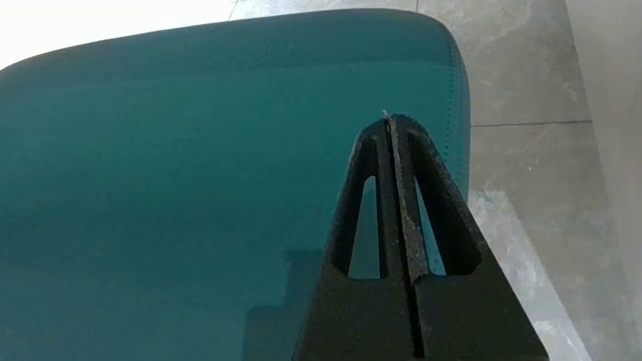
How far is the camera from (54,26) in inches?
65.89

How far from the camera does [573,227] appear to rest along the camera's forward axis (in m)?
0.81

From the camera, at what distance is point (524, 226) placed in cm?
83.1

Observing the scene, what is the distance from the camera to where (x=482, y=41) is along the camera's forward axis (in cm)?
111.6

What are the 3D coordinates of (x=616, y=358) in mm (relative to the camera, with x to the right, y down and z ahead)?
(430, 259, 685)

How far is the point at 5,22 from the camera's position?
1.79m

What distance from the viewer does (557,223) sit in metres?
0.82

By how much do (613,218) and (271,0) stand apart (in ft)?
3.59

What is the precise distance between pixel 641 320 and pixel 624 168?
0.22 m

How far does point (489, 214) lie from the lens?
0.86 m

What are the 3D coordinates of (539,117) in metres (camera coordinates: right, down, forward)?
(0.449, -0.131, 0.953)

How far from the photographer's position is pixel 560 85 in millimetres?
987

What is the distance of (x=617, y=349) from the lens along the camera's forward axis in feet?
2.26

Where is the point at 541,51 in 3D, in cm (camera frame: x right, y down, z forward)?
(50.6, -29.6, 105.2)
